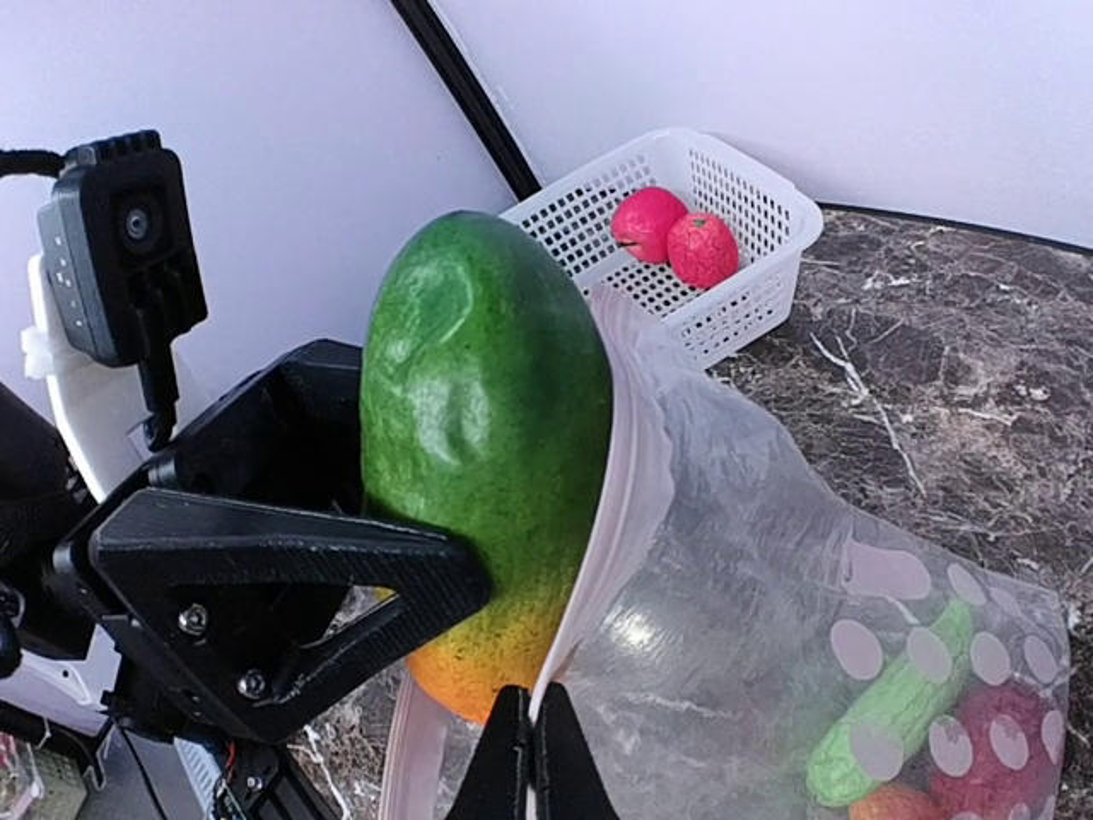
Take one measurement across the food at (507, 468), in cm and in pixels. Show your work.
Real span ~ 4.6 cm
Edges: (362, 459), (604, 475)
Apparent span = sqrt((604 - 362)**2 + (475 - 459)**2) = 243 px
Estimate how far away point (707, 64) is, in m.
0.50
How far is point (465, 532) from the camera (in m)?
0.10
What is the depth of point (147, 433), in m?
0.14
